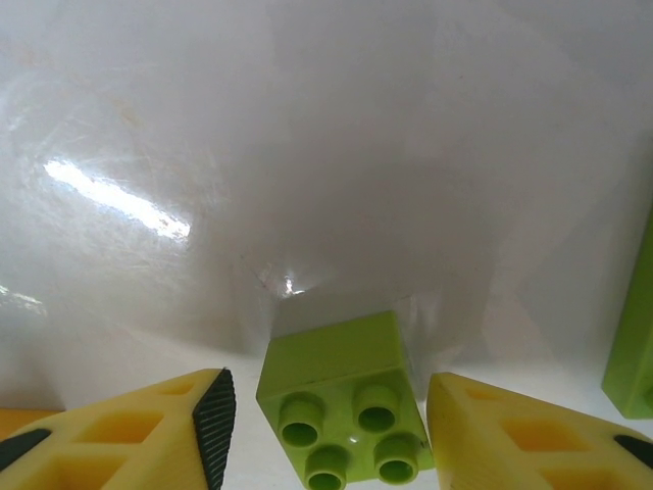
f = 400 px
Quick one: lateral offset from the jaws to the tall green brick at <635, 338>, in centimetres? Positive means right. 6.7
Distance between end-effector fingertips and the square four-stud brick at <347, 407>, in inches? 0.5
